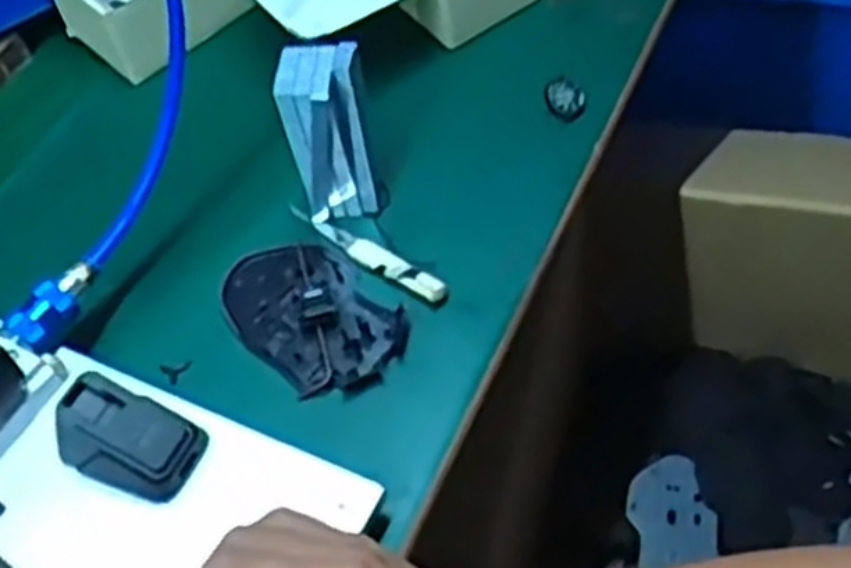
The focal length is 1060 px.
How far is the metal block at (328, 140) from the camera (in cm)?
61.3
